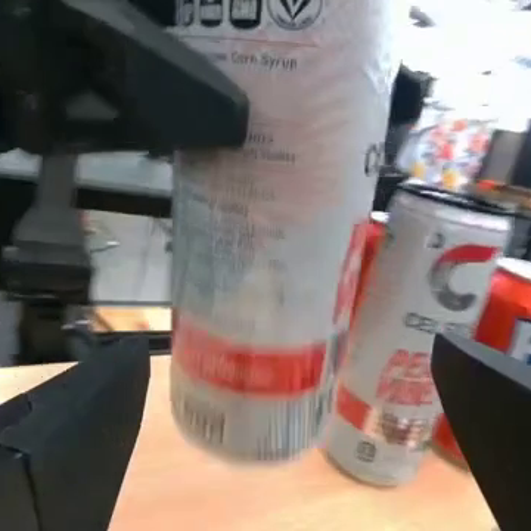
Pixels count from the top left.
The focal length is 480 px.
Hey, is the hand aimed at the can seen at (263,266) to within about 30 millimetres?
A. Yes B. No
A.

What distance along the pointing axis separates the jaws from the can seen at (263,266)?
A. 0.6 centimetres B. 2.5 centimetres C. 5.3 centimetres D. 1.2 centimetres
B.

